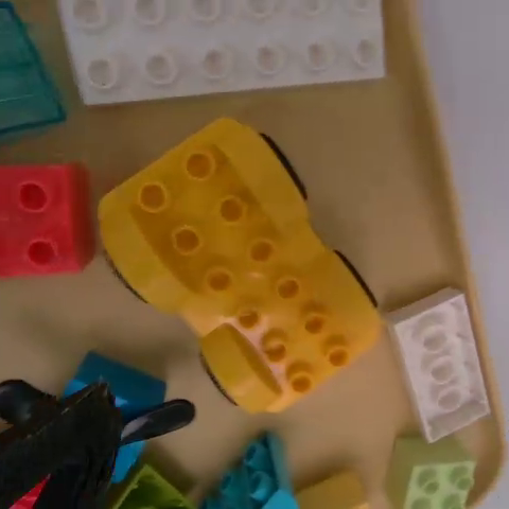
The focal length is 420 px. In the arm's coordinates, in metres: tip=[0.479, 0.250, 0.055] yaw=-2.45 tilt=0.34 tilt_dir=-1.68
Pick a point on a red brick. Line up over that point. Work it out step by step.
Red brick: at (27, 222)
Spot straight below the gripper: (277, 327)
Error right in the picture ~ -0.071 m
Error up in the picture ~ 0.039 m
Picture right, in the arm's axes = (cos(yaw), sin(yaw)) = (cos(-2.45), sin(-2.45)) = (-0.770, -0.638)
Picture up, in the arm's axes = (-sin(yaw), cos(yaw)) = (0.638, -0.770)
Move = error right * picture right + error up * picture up = -0.071 * (-0.770, -0.638) + 0.039 * (0.638, -0.770) = (0.080, 0.015) m
Goal = tip + move = (0.479, 0.250) + (0.080, 0.015) = (0.559, 0.265) m
Length of the move = sqrt(0.080**2 + 0.015**2) = 0.081 m
Lined up before the move (within 0.02 m)? 0.081 >= 0.02, so no
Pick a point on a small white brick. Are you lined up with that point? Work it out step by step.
Small white brick: at (440, 364)
Spot straight below the gripper: (277, 327)
Error right in the picture ~ 0.073 m
Error up in the picture ~ -0.029 m
Picture right, in the arm's axes = (cos(yaw), sin(yaw)) = (cos(-2.45), sin(-2.45)) = (-0.770, -0.638)
Picture up, in the arm's axes = (-sin(yaw), cos(yaw)) = (0.638, -0.770)
Move = error right * picture right + error up * picture up = 0.073 * (-0.770, -0.638) + (-0.029) * (0.638, -0.770) = (-0.075, -0.024) m
Goal = tip + move = (0.479, 0.250) + (-0.075, -0.024) = (0.404, 0.226) m
Length of the move = sqrt((-0.075)**2 + (-0.024)**2) = 0.079 m
Lined up (within 0.02 m)? 0.079 >= 0.02, so no
